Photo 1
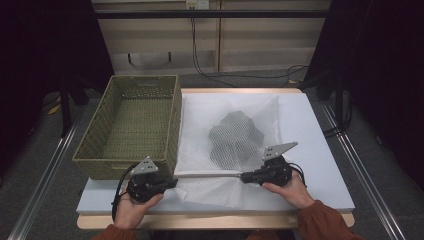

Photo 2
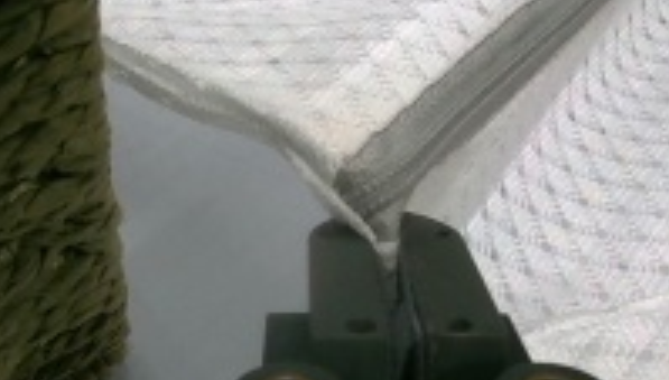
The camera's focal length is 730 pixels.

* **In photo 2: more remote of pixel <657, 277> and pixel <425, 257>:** pixel <657, 277>
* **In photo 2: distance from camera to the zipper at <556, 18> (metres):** 0.172
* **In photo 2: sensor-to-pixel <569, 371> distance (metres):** 0.075
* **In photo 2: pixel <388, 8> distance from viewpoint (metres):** 0.150
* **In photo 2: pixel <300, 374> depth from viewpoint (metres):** 0.073
